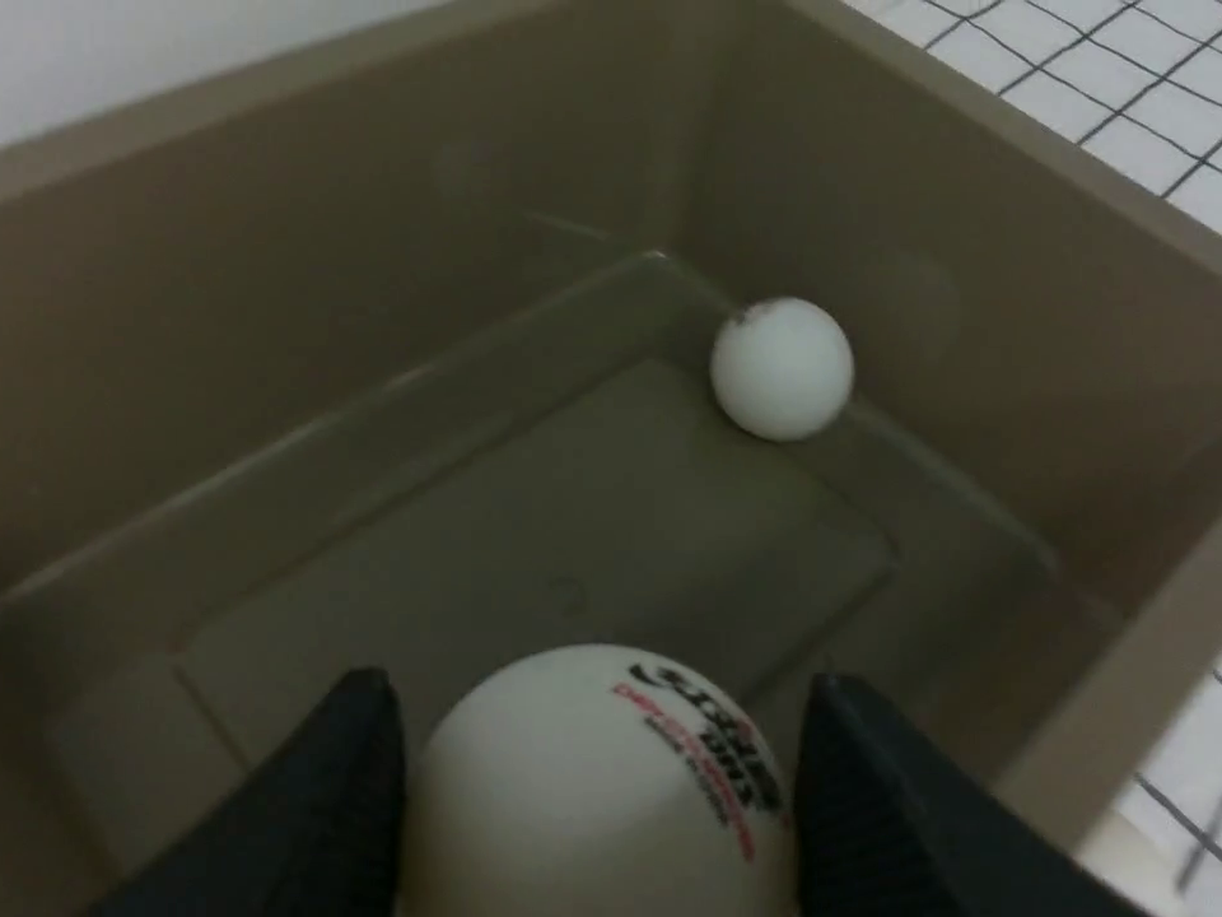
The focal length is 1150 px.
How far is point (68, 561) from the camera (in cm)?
27.4
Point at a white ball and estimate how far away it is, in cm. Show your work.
Position in the image: (784, 361)
Edges: (759, 302), (805, 437)
Size in the image = √((805 − 759)² + (437 − 302)²) = 143 px
Real size ≈ 4.0 cm
Depth = focal length × real size / size in the image = 1150 × 4.0 / 143 = 32.2 cm
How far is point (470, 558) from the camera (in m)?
0.30
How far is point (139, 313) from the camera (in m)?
0.25
